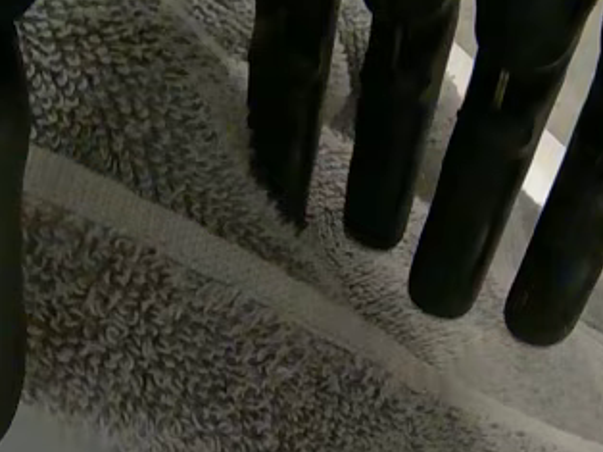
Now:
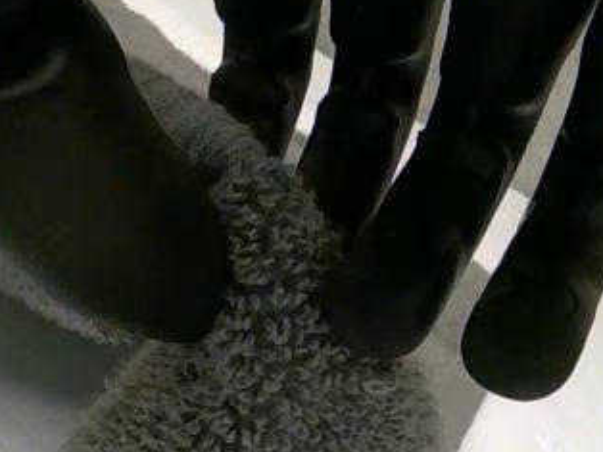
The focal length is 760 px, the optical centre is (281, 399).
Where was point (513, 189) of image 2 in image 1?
out of view
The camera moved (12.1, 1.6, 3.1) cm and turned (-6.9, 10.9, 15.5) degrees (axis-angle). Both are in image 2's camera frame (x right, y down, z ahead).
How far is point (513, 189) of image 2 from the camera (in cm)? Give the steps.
In image 1: out of view, so can't triangulate
Estimated depth ≈ 63.4 cm
